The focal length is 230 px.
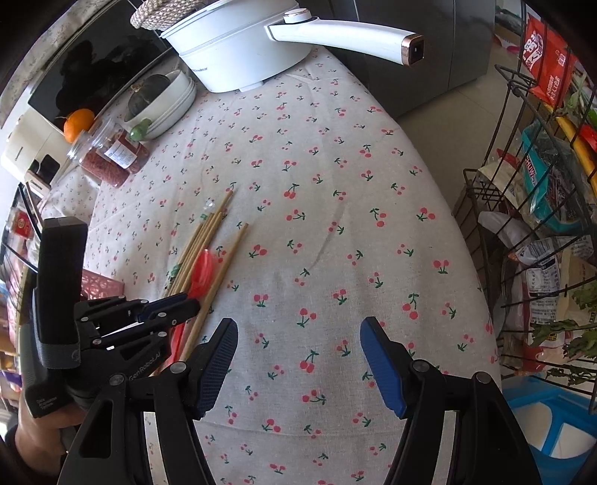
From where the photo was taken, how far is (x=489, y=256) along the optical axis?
23.4 centimetres

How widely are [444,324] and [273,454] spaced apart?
0.173 metres

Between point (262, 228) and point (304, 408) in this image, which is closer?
point (304, 408)

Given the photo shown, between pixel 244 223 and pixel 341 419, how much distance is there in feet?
0.634

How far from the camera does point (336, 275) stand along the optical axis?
0.178 meters

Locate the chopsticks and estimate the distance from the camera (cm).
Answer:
[211, 234], 22.5 cm

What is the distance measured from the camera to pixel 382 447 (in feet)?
0.400

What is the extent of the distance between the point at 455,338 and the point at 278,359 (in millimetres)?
137

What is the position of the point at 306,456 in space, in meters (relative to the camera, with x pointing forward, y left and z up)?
(0.135, -0.005, -0.155)

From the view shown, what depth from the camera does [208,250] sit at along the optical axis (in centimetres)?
22.0

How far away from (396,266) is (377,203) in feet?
0.188

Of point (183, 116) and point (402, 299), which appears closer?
point (402, 299)

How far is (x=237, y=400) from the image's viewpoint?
0.554ft

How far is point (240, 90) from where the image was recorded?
0.988ft

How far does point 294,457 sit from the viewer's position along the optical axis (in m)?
0.138

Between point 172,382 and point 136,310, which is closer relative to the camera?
point 172,382

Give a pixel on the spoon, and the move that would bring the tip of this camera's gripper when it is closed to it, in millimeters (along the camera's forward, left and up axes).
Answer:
[203,269], offset (78, 94, 29)

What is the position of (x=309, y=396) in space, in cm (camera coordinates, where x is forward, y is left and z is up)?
(15.3, -0.7, -10.1)

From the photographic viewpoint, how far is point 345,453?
5.06 inches
